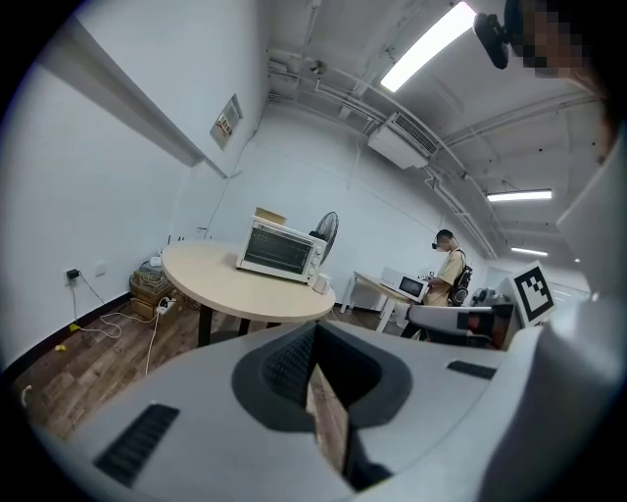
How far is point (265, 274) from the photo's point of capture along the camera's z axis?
748 millimetres

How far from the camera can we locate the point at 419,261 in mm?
2829

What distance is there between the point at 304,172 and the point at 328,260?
1.429 meters

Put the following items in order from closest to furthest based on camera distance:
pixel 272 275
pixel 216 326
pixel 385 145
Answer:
pixel 272 275 → pixel 216 326 → pixel 385 145

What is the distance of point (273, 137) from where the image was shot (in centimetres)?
191.0

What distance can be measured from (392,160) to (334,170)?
1115mm

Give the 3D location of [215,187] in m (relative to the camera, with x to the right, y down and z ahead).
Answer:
(-1.280, -0.814, 1.611)

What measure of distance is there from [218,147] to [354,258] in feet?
7.979

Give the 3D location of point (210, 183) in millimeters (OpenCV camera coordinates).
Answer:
(-1261, -812, 1481)

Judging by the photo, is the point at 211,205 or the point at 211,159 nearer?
the point at 211,159

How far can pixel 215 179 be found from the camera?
153.9 cm

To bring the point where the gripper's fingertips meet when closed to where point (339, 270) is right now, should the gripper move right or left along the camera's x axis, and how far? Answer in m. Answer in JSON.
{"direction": "right", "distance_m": 0.407}

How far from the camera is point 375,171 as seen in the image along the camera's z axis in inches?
92.44

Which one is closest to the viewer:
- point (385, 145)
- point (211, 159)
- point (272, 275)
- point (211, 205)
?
point (272, 275)

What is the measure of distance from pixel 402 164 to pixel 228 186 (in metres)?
2.890

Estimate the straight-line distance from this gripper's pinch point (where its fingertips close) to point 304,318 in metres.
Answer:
0.403

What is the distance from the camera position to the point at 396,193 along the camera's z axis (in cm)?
249.4

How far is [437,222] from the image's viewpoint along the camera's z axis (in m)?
2.859

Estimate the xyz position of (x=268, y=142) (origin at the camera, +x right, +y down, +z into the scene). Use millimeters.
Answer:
(-691, -1651, 1905)

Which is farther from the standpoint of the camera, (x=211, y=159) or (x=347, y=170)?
(x=347, y=170)

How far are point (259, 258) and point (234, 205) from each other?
165.4cm

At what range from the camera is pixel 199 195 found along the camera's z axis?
4.489 feet

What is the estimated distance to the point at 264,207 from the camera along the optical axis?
79.37 inches

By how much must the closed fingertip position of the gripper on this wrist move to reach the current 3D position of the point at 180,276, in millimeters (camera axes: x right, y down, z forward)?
(-438, 28, 267)

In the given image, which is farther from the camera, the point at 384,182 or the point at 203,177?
the point at 384,182

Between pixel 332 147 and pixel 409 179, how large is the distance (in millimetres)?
1714

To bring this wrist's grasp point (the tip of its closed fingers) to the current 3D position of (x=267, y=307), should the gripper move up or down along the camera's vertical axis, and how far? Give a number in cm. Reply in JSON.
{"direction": "down", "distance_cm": 12.6}
